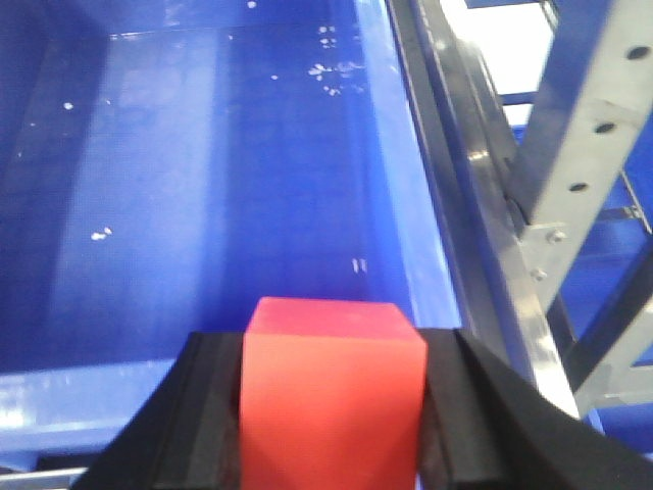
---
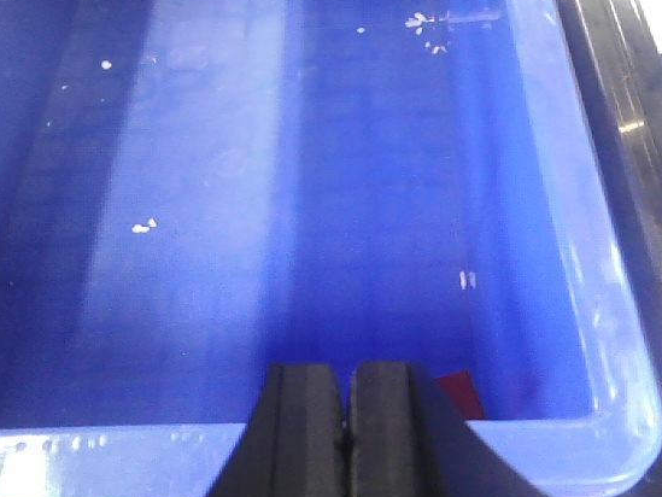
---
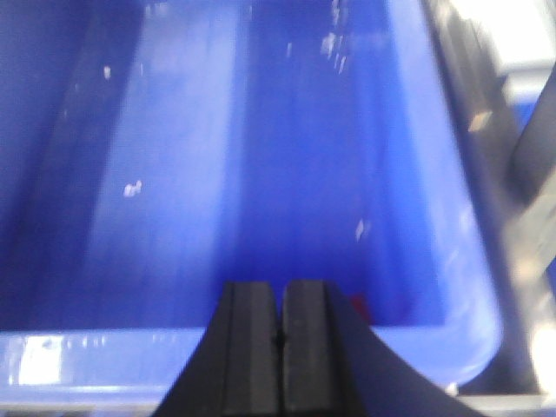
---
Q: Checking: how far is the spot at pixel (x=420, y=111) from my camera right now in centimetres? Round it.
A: The scene depth at the spot at pixel (x=420, y=111) is 22 cm.
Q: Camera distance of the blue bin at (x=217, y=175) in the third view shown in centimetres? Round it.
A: The camera sees the blue bin at (x=217, y=175) in the third view shown at a depth of 41 cm.
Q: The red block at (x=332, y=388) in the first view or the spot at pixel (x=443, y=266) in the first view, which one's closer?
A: Of the spot at pixel (x=443, y=266) in the first view and the red block at (x=332, y=388) in the first view, the lower depth value goes to the red block at (x=332, y=388) in the first view.
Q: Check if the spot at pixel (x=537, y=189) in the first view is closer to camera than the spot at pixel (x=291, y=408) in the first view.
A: no
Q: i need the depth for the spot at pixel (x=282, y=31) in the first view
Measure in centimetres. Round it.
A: The z-distance from the camera to the spot at pixel (x=282, y=31) in the first view is 57 cm.
